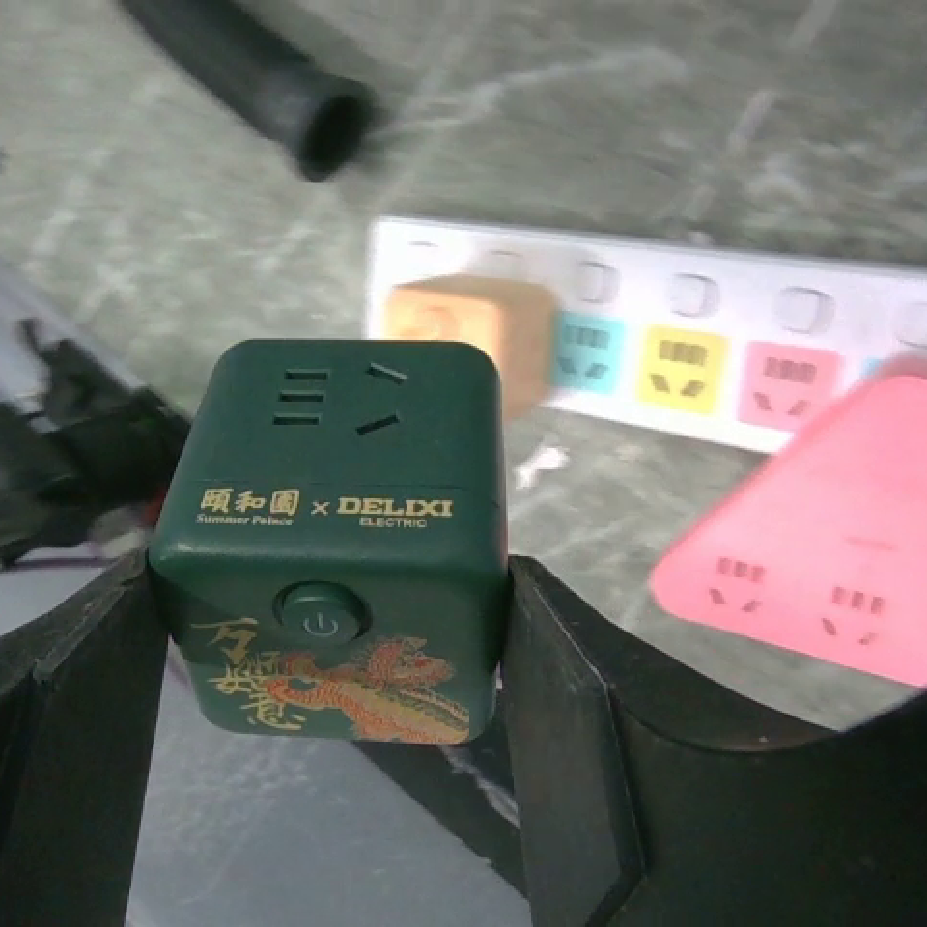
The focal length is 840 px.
Operator: What's the minimum gripper opening that fits around the dark green plug (centimetres)? No need to be exact. Say it as you would aloud.
Robot: five centimetres
Operator: Measure the straight-line distance from the dark green plug at 329,545 to the white power strip at 717,338. Measure in centimetres. No need to be exact. Say it as you would aloud.
Robot: twenty-seven centimetres
